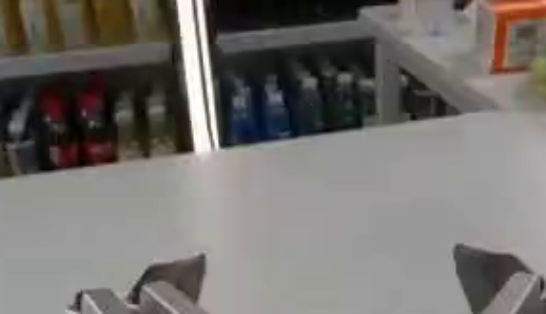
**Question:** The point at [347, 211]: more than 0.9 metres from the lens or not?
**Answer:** nope

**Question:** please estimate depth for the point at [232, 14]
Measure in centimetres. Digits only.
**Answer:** 136.7

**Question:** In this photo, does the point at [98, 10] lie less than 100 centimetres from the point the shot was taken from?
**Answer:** nope

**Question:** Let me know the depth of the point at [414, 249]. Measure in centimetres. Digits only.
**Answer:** 46.6

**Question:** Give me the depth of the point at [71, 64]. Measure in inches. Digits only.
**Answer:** 51.6

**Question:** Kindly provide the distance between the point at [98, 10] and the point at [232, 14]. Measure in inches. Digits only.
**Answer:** 10.8

